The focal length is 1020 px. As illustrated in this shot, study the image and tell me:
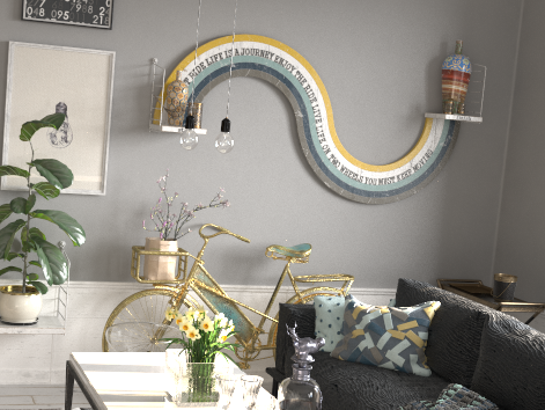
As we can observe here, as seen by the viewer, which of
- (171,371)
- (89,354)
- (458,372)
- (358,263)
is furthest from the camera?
(358,263)

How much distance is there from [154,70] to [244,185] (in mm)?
866

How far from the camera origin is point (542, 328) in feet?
20.3

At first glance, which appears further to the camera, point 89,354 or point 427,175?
point 427,175

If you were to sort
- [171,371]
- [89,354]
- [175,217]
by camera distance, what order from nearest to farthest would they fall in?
[171,371] → [89,354] → [175,217]

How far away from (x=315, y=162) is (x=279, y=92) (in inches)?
18.7

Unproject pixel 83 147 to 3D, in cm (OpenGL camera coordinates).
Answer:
(-105, 32, -568)

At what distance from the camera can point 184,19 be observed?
19.1 feet

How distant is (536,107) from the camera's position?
20.9 feet

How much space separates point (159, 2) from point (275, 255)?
64.4 inches

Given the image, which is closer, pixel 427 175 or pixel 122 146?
pixel 122 146

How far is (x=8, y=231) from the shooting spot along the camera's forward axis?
5368 mm

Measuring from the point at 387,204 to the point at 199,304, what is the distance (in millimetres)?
1335

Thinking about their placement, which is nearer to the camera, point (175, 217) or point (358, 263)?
point (175, 217)

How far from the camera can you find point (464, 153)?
21.5ft

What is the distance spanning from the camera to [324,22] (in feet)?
20.1

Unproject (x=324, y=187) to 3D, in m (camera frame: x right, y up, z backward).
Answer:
(0.32, 0.11, -6.24)

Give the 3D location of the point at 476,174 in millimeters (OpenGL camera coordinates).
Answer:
(1302, 195, -6593)

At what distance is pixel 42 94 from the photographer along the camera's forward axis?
557 cm

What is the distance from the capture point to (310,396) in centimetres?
346

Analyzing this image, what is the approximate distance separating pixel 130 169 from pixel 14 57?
89cm

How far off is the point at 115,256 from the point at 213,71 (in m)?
1.20

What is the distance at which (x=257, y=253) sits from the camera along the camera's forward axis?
20.1 ft
